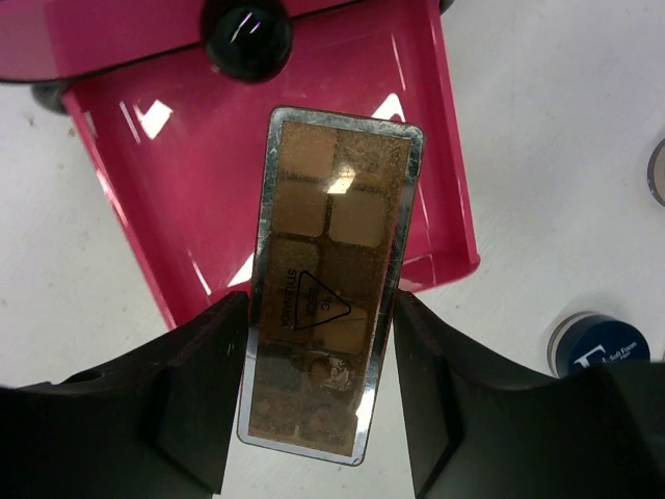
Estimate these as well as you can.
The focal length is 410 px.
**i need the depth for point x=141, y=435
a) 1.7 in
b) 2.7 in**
b)

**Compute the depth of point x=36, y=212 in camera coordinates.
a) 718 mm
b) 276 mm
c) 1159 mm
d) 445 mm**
b)

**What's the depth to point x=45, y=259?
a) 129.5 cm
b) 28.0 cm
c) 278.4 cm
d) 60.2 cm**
b)

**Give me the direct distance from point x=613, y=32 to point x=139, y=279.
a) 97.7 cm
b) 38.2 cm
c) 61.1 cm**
b)

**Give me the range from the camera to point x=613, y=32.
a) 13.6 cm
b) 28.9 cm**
b)

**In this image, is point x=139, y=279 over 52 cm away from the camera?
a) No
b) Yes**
a)

